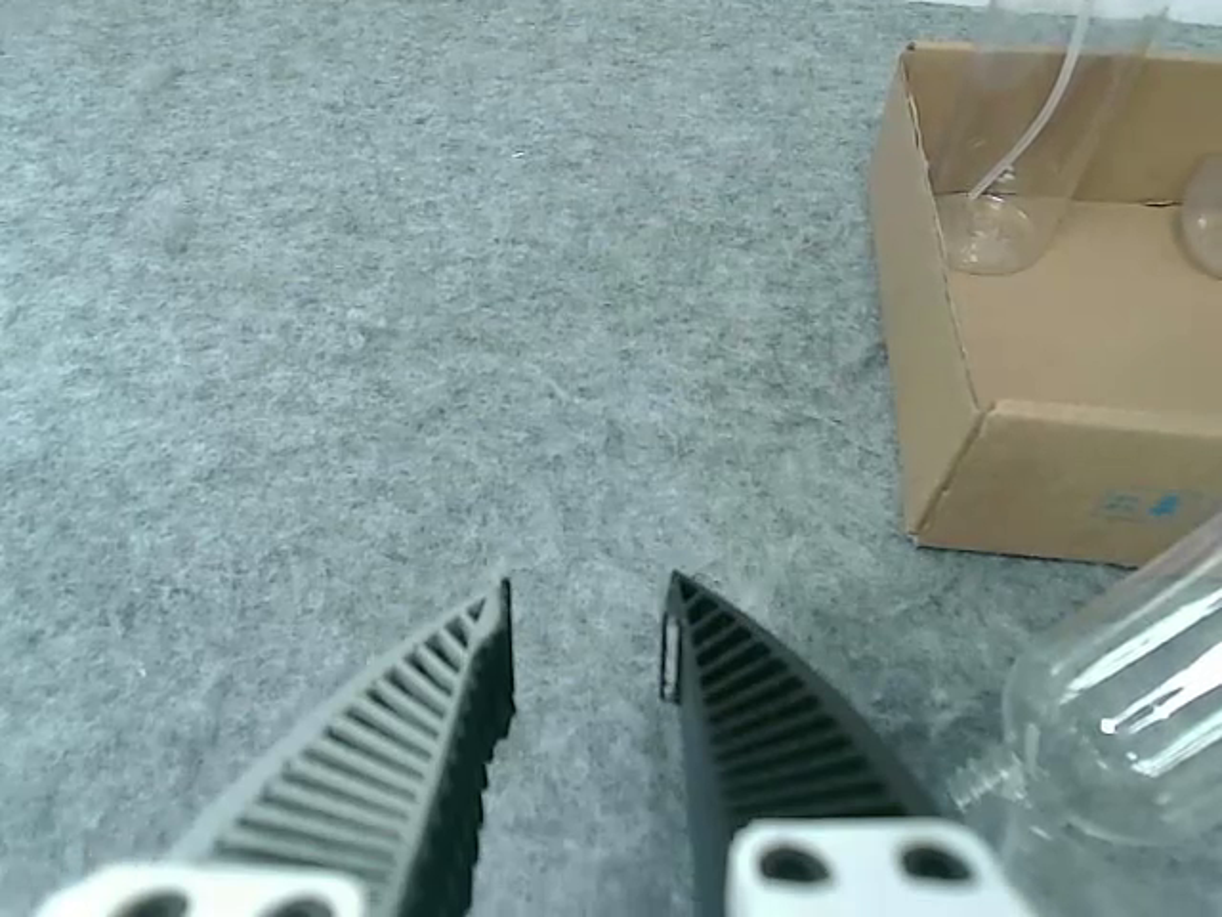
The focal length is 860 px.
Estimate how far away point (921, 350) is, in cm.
24.3
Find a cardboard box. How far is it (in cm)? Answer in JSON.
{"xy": [1058, 386], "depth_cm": 27.2}
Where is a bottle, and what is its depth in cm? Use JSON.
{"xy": [1054, 65], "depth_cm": 27.8}
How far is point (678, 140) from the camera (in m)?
0.336
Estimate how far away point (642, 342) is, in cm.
27.4
